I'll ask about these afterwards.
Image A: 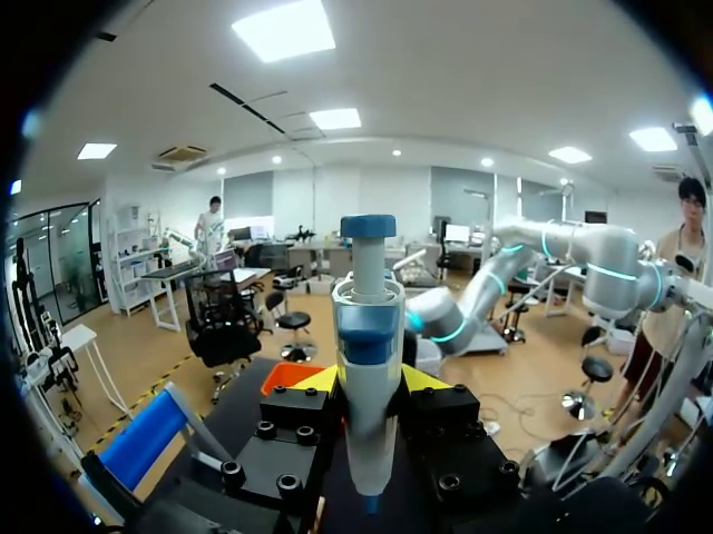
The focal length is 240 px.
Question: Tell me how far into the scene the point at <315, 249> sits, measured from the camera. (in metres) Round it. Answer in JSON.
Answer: {"value_m": 4.0}

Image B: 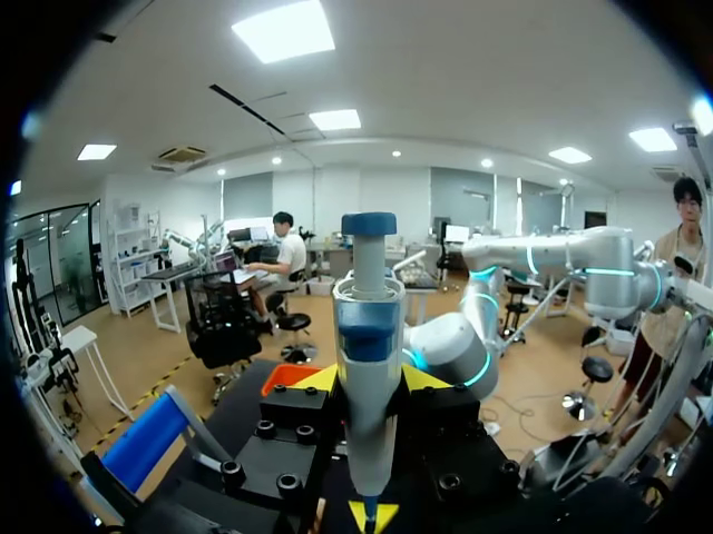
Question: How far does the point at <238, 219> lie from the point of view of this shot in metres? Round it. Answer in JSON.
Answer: {"value_m": 5.4}

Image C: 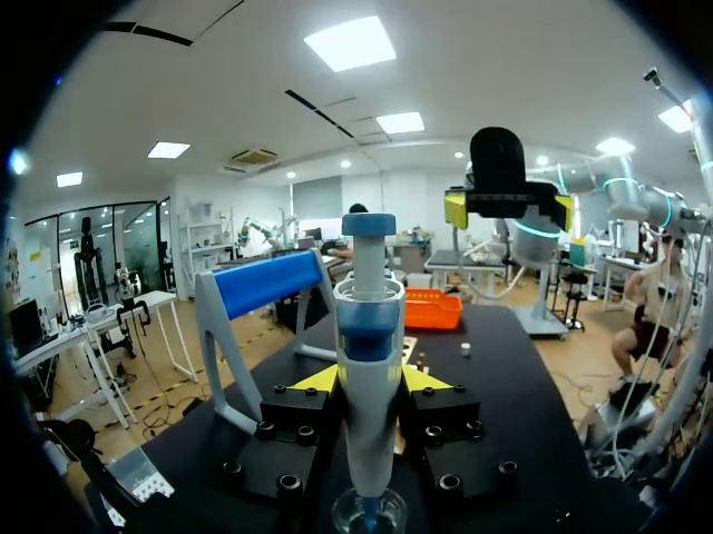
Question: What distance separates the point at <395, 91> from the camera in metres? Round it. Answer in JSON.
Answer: {"value_m": 2.0}

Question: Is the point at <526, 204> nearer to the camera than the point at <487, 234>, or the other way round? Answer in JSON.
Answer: {"value": "point at <526, 204>"}

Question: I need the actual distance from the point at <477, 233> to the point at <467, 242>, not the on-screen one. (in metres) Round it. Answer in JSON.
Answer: {"value_m": 1.5}

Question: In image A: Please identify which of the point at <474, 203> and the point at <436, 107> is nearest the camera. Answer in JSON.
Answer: {"value": "point at <436, 107>"}

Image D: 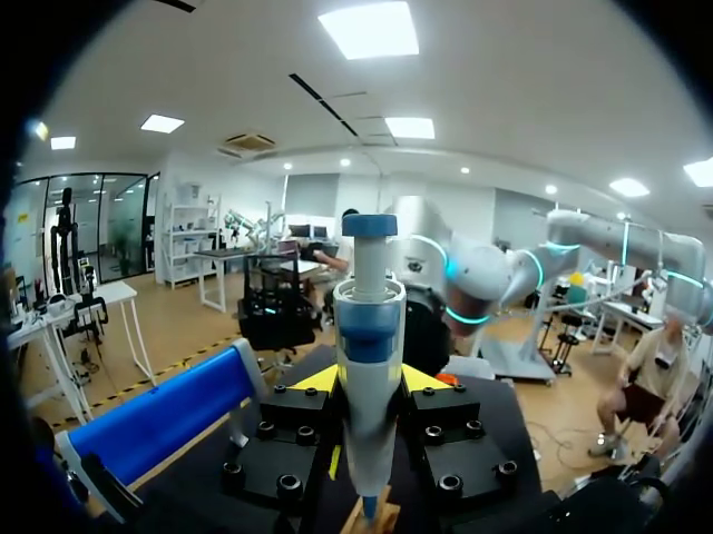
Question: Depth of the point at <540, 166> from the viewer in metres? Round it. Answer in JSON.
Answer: {"value_m": 2.7}

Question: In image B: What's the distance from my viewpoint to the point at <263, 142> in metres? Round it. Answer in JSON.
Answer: {"value_m": 3.3}

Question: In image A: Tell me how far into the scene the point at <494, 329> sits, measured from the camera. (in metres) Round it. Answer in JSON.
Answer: {"value_m": 2.4}

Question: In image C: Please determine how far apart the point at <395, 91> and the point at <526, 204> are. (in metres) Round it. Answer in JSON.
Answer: {"value_m": 2.7}

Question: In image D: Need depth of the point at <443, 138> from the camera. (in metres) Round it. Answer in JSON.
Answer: {"value_m": 2.9}

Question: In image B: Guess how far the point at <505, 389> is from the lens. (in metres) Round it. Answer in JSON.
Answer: {"value_m": 1.6}

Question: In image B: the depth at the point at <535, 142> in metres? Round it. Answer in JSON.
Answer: {"value_m": 2.4}

